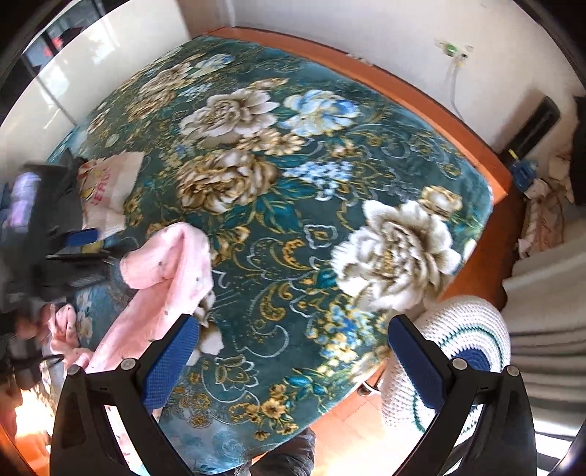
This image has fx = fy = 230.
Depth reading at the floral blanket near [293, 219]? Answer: The floral blanket near [293, 219] has a depth from the camera of 15.7 inches.
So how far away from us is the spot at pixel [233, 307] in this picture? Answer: The depth at the spot at pixel [233, 307] is 14.4 inches.
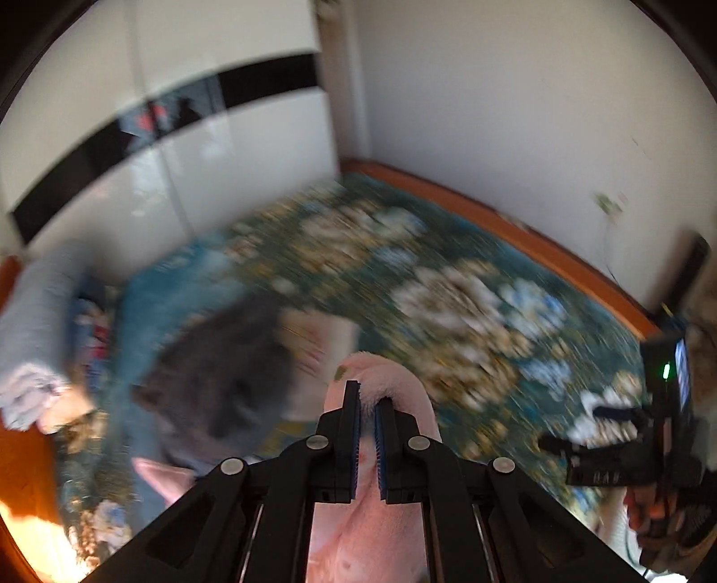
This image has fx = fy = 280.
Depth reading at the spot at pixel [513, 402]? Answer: The spot at pixel [513, 402] has a depth from the camera of 20.6 inches.
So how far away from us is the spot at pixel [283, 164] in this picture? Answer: The depth at the spot at pixel [283, 164] is 56.8 inches.
